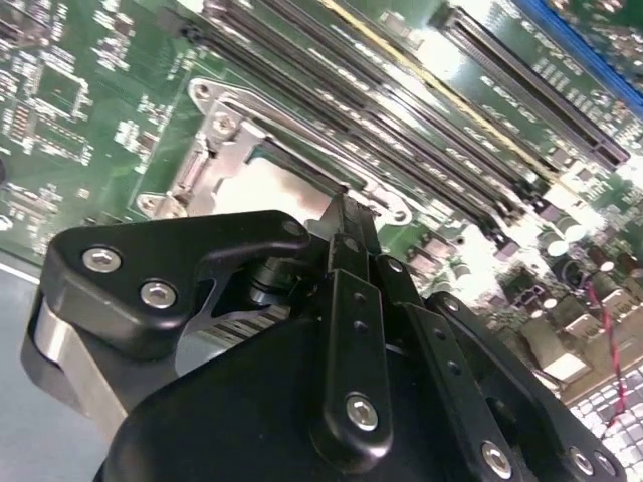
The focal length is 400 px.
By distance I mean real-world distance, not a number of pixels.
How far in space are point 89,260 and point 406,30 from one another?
12.3cm

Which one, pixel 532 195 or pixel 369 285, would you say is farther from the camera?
pixel 532 195

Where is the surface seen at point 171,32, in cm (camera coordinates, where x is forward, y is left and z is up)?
(12.1, 4.6, 6.4)

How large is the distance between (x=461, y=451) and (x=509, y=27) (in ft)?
0.447

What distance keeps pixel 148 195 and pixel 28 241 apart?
0.068m

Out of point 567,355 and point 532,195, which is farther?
point 567,355

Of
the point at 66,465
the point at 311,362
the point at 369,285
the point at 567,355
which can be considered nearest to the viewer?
the point at 311,362

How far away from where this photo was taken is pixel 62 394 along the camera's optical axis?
77 millimetres

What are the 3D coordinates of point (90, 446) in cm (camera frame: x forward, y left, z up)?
(29.1, 17.0, -15.4)

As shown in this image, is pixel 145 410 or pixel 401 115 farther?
pixel 401 115

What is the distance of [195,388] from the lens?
0.062 meters

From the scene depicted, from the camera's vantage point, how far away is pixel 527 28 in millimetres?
136

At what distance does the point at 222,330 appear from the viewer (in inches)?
8.26

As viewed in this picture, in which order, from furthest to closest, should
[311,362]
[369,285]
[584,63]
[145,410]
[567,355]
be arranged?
[567,355]
[584,63]
[369,285]
[311,362]
[145,410]

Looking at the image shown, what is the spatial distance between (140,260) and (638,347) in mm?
207

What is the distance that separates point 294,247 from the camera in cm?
10.6

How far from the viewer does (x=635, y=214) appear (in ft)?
0.573

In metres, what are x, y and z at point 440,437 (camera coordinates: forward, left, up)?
(0.070, -0.021, -0.035)

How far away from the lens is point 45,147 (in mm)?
161

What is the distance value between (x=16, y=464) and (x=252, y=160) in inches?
12.00

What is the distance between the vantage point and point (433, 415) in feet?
0.244

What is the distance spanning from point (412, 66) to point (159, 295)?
11.8 centimetres

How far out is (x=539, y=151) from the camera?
0.159 metres
